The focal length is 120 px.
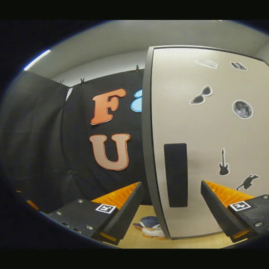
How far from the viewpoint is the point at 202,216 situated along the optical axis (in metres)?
0.165

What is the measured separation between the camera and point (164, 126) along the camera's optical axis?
20.2 centimetres

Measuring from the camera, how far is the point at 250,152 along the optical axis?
0.140 m

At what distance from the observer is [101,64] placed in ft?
4.702

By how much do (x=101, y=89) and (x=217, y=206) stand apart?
3.553 feet

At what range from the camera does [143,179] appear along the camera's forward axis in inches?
31.62

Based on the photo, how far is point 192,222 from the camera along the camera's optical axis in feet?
0.566

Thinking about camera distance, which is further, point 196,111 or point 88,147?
point 88,147

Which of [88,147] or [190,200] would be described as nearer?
[190,200]

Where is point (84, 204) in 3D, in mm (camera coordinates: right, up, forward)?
(-49, -65, 79)

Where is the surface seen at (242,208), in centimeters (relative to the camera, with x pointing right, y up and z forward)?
(6.9, -6.1, 4.0)

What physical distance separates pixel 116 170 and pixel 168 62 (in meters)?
0.841

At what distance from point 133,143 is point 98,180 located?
1.614ft

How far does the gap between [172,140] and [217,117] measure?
9.7cm

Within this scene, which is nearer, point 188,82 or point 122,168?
point 188,82

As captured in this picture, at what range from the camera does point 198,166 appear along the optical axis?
6.91 inches

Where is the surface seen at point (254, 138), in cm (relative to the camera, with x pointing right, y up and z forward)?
(22.6, -0.9, 13.9)

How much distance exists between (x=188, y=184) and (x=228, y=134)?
128mm

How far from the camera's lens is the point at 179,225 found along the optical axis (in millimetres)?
183

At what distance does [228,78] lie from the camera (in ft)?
0.565

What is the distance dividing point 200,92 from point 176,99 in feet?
0.171
